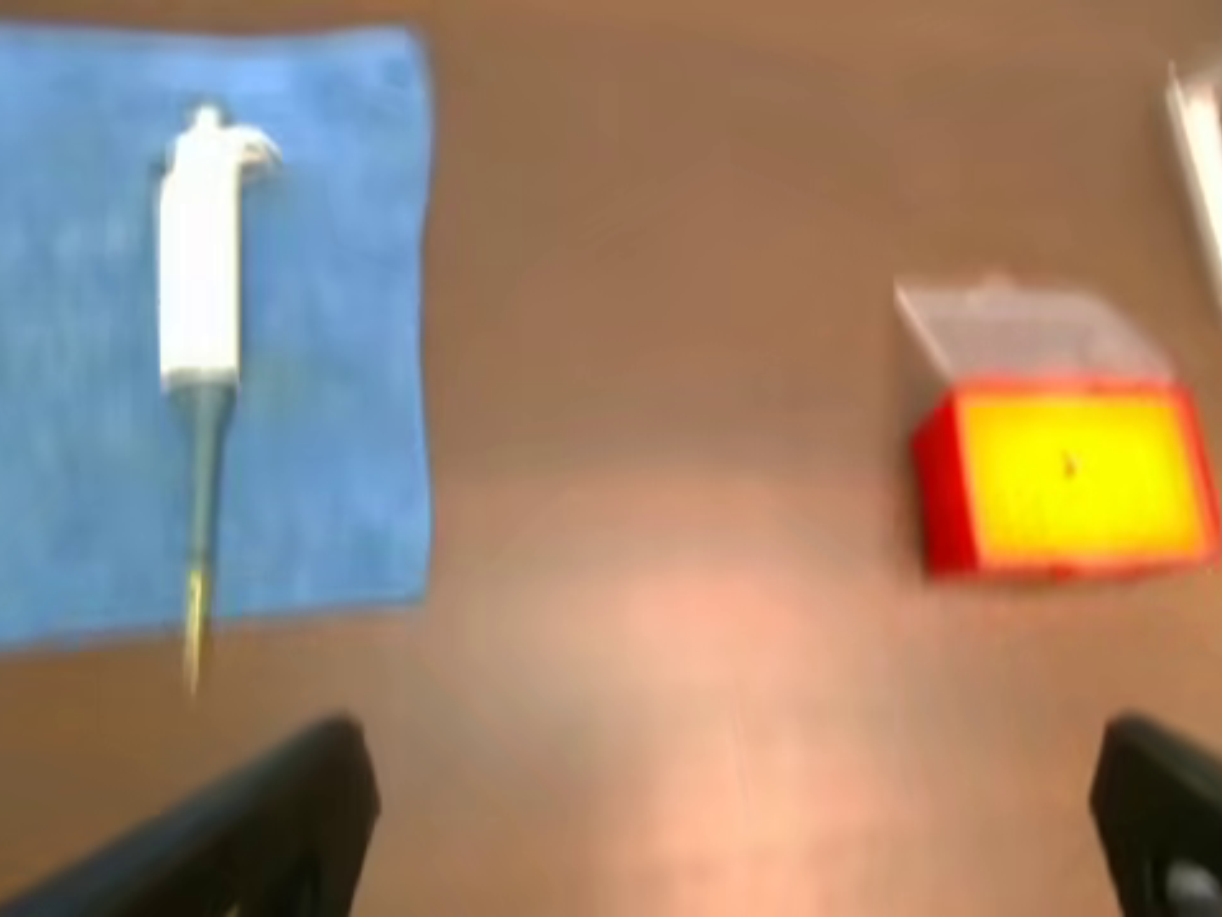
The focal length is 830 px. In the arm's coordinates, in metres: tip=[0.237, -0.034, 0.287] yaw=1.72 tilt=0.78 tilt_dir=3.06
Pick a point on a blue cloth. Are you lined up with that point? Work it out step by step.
Blue cloth: pixel (44, 459)
Spot straight below the gripper: (609, 717)
Gap right in the image ≈ -0.258 m
Gap up in the image ≈ 0.101 m
Image right, in the arm's axes = (cos(yaw), sin(yaw)) = (cos(1.72), sin(1.72)) = (-0.149, 0.989)
Image up, in the arm's axes = (-sin(yaw), cos(yaw)) = (-0.989, -0.149)
Move = gap right * image right + gap up * image up = -0.258 * (-0.149, 0.989) + 0.101 * (-0.989, -0.149) = (-0.061, -0.270) m
Goal = tip + move = (0.237, -0.034) + (-0.061, -0.270) = (0.176, -0.304) m
Distance to move = sqrt((-0.061)^2 + (-0.270)^2) = 0.277 m
Lined up (within 0.02 m)? 0.277 >= 0.02, so no
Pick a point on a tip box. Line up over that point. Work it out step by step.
Tip box: pixel (1065, 472)
Spot straight below the gripper: (609, 717)
Gap right in the image ≈ 0.200 m
Gap up in the image ≈ 0.115 m
Image right, in the arm's axes = (cos(yaw), sin(yaw)) = (cos(1.72), sin(1.72)) = (-0.149, 0.989)
Image up, in the arm's axes = (-sin(yaw), cos(yaw)) = (-0.989, -0.149)
Move = gap right * image right + gap up * image up = 0.200 * (-0.149, 0.989) + 0.115 * (-0.989, -0.149) = (-0.144, 0.181) m
Goal = tip + move = (0.237, -0.034) + (-0.144, 0.181) = (0.093, 0.147) m
Distance to move = sqrt((-0.144)^2 + 0.181^2) = 0.231 m
Already lined up (within 0.02 m)? 0.231 >= 0.02, so no
